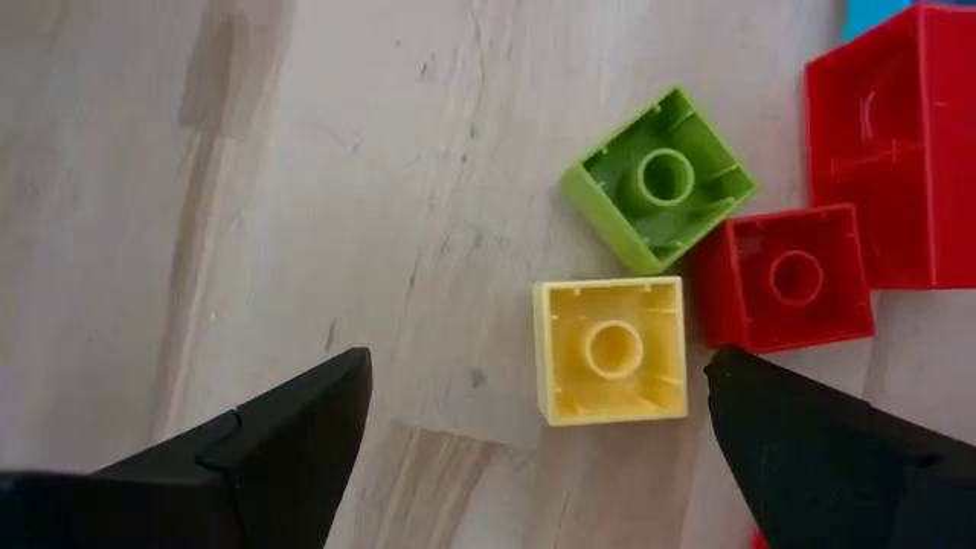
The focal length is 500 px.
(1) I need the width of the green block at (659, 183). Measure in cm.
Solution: 3.4 centimetres
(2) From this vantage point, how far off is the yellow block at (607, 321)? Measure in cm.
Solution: 11.2 centimetres
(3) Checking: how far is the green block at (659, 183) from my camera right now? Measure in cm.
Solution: 11.8 centimetres
